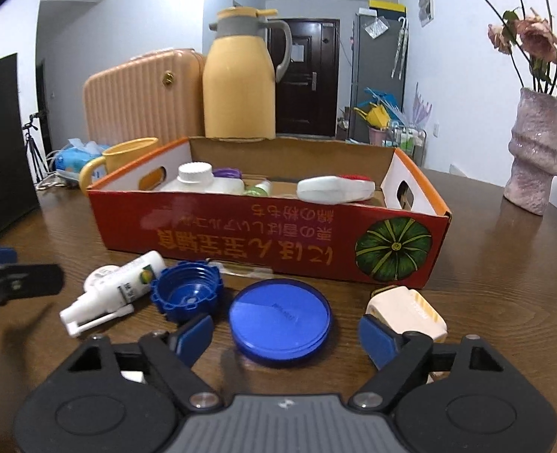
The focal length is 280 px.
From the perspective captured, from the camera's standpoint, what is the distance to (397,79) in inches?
94.64

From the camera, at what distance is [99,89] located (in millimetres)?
464

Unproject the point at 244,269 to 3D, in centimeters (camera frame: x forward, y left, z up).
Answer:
(22.8, 2.8, -3.5)

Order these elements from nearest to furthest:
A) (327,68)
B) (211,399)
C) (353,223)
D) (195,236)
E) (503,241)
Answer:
1. (211,399)
2. (353,223)
3. (195,236)
4. (503,241)
5. (327,68)

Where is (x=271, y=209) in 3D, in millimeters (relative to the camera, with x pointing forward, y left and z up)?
(196, 5, 12)

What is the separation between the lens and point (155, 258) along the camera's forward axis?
20.3 cm

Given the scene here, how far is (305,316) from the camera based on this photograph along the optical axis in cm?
17.0

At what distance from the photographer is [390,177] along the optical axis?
1.175 feet

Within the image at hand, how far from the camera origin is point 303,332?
0.524ft

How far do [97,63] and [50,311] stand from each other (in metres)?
3.681

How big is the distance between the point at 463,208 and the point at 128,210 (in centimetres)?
44.2

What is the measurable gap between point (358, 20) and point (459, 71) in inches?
66.80

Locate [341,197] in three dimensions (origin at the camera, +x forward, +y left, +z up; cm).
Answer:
(15.9, -3.7, 1.7)

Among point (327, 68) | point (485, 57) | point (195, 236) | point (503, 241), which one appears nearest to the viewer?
point (195, 236)

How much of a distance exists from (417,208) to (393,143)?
75.88 inches

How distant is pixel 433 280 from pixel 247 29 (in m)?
0.490

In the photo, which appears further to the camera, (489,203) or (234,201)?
(489,203)

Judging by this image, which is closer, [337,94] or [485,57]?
[485,57]

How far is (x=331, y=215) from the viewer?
18.8cm

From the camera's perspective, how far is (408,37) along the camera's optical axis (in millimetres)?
2092

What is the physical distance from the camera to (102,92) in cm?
46.9

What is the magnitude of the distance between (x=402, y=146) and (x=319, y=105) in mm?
2805

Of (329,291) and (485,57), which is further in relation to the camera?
(485,57)
